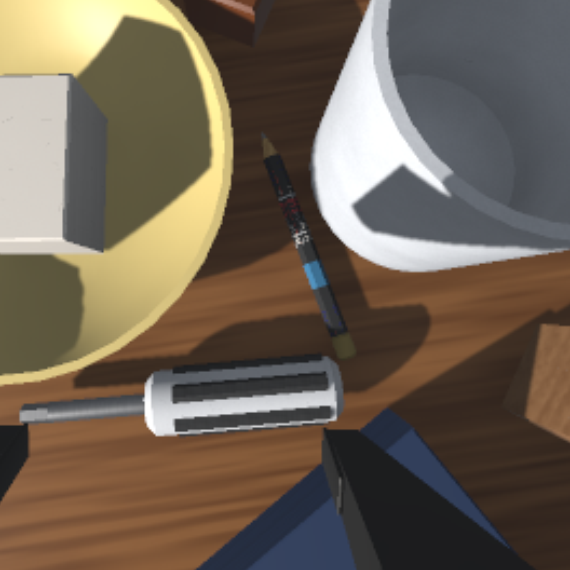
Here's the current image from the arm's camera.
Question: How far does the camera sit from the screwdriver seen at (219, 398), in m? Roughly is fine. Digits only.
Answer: 0.19

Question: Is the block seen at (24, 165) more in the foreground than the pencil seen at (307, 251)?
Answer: yes

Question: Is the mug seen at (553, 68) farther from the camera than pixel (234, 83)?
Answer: no

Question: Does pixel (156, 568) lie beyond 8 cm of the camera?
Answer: yes

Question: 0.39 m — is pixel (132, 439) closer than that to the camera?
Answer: yes

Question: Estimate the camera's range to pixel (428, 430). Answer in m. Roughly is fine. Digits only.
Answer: 0.22

